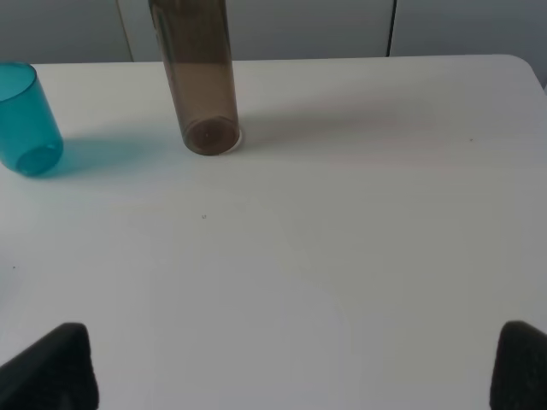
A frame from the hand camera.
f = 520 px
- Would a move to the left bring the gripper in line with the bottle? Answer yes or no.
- Yes
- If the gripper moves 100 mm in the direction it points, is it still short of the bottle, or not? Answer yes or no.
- Yes
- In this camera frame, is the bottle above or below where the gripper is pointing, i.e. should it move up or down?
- Up
